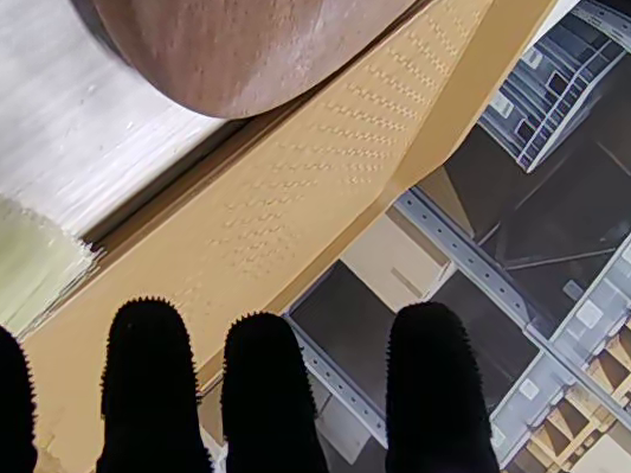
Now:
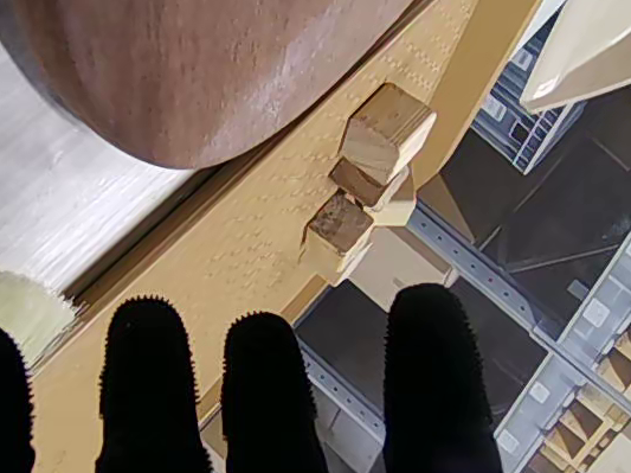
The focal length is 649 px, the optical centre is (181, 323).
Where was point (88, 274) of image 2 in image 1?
[107, 221]
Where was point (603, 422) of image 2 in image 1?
[589, 422]
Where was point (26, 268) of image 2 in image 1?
[48, 207]
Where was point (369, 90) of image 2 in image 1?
[389, 66]
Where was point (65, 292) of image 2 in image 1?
[83, 237]
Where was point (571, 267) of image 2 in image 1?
[567, 267]
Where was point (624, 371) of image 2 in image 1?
[613, 373]
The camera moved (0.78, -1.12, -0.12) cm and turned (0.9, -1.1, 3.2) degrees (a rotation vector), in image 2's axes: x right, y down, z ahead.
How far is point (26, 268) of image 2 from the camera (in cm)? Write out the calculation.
In image 1: (48, 207)
Lens distortion: small
With the camera's turn undone = (48, 207) rotated by (-0.9, 1.1, -3.2) degrees = (55, 225)
Shift in y = 225 − 268 = -43 px
Pixels from centre = 225 − 323 = -98 px
Depth = (focal length × move down − pixels from centre × move ahead) ÷ shift = (649 × (-1.12) − (-98) × (-0.12)) ÷ (-43) = (-726.88 − 11.76) ÷ (-43) = -738.64 ÷ (-43) = 17.2 cm
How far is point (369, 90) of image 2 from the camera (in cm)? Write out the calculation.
In image 1: (389, 66)
Lens distortion: small
With the camera's turn undone = (389, 66) rotated by (-0.9, 1.1, -3.2) degrees = (387, 65)
Shift in y = 65 − 90 = -25 px
Pixels from centre = 65 − 323 = -258 px
Depth = (focal length × move down − pixels from centre × move ahead) ÷ shift = (649 × (-1.12) − (-258) × (-0.12)) ÷ (-25) = (-726.88 − 30.96) ÷ (-25) = -757.84 ÷ (-25) = 30.3 cm
